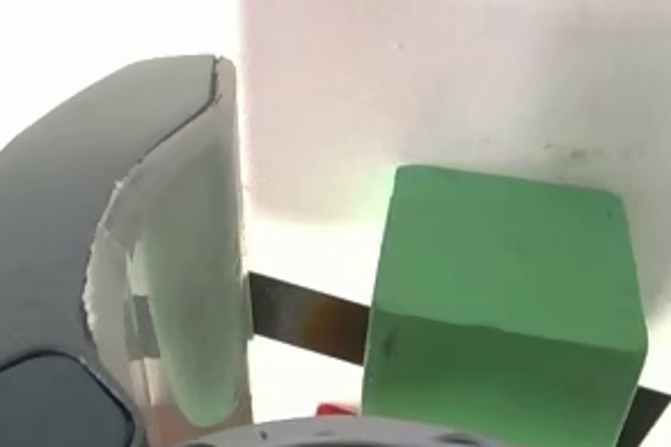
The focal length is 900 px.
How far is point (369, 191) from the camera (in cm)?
17.1
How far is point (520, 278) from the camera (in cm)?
13.9
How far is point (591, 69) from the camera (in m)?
0.15
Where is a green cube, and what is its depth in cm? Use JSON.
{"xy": [502, 308], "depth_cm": 13.4}
